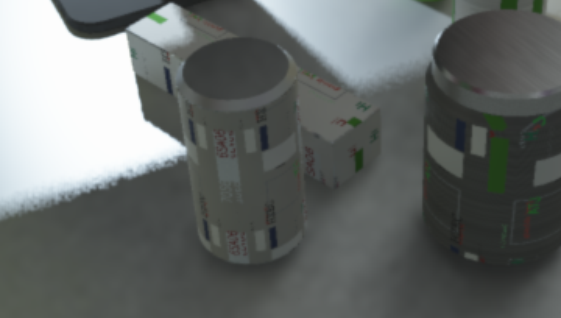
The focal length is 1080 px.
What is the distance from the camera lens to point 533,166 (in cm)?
57.2

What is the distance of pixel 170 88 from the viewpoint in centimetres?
76.5

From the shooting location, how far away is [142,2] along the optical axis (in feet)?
2.785

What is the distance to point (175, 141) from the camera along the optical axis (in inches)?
28.74

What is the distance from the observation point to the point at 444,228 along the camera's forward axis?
623 millimetres

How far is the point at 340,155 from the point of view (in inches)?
26.39

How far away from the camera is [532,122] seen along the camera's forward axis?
55.6 centimetres
